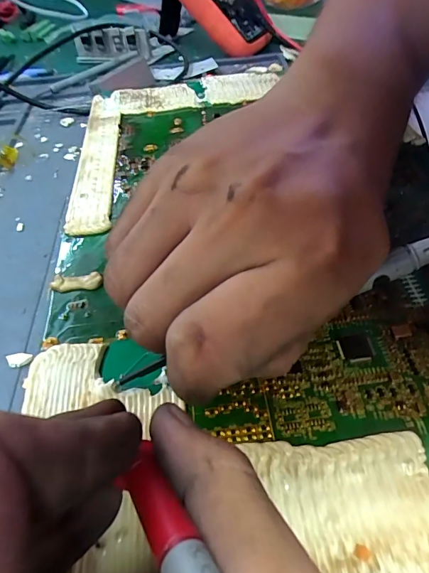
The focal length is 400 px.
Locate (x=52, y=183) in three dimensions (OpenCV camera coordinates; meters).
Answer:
(-0.127, -0.081, 0.311)

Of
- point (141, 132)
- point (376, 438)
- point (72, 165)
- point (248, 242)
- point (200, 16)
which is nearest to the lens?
point (248, 242)

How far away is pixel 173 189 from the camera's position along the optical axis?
11.4 centimetres

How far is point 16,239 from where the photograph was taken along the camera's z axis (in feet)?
0.883

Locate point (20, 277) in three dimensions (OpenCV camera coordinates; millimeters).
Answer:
(-119, -5, 242)

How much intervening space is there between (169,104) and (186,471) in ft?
0.877

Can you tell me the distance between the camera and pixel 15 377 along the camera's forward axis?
19.8cm

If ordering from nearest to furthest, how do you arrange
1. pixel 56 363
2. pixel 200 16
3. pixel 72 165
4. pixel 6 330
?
pixel 56 363, pixel 6 330, pixel 72 165, pixel 200 16

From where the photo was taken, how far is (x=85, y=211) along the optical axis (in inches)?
8.31

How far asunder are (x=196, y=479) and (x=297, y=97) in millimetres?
130

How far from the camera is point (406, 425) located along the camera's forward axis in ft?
0.426

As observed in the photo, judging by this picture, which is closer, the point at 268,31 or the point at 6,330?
the point at 6,330

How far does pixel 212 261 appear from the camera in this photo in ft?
0.344

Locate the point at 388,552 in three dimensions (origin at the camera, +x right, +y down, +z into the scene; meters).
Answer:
(0.047, 0.072, 0.107)

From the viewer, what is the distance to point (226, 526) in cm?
7.5

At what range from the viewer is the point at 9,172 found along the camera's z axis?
32.2 centimetres

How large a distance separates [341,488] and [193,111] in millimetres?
253

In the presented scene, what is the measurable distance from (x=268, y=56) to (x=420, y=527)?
1.515 ft

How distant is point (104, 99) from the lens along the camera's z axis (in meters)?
0.308

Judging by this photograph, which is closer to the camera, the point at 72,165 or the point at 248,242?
the point at 248,242

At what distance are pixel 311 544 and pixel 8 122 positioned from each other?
0.420 metres

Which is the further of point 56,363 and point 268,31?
point 268,31

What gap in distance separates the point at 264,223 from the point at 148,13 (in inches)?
23.60
